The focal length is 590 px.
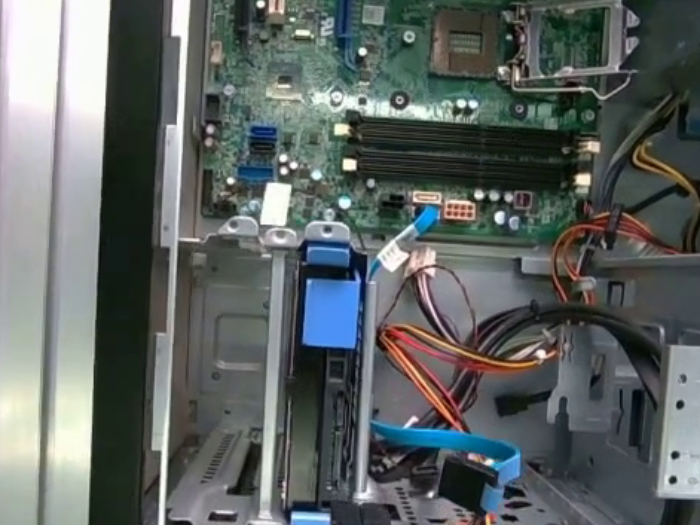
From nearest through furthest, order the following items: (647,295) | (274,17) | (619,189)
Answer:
(647,295) → (274,17) → (619,189)

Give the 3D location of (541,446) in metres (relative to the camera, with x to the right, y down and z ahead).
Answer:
(0.128, 0.124, 0.392)

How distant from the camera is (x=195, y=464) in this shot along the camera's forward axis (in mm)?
293

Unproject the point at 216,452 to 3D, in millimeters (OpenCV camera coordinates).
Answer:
(-74, 106, 316)

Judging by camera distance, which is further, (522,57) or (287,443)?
(522,57)

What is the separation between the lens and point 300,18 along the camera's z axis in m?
0.372

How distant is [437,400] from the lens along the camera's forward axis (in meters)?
0.314

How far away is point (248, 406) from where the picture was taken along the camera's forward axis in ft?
1.239

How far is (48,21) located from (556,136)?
1.089ft

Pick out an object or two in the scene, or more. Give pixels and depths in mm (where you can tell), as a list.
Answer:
- blue flat cable [439, 443]
- disk [330, 432]: 232 mm
- green circuit board [410, 73]: 376 mm
- metal drive cage [222, 385]: 378 mm

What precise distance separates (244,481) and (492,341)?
6.22 inches

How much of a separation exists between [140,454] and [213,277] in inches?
7.20

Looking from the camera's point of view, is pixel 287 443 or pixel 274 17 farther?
pixel 274 17

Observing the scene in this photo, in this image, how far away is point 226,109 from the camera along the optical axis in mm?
367

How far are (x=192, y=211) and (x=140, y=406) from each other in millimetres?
180

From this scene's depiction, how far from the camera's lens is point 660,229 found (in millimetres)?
394

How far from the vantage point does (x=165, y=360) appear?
0.214 metres

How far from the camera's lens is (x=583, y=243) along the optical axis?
0.374 meters
